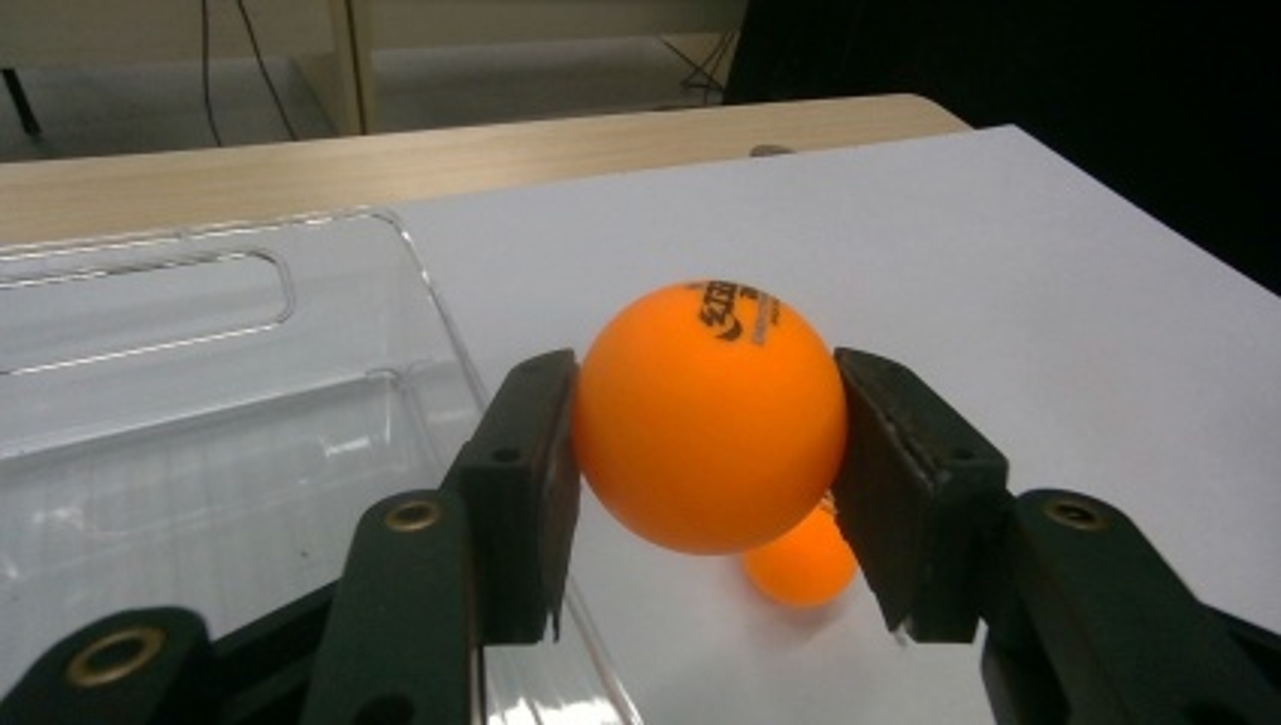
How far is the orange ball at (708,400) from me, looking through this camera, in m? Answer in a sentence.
The distance between the camera and the orange ball at (708,400) comes out to 0.071 meters.
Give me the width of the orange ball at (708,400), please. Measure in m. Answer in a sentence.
The orange ball at (708,400) is roughly 0.033 meters across.
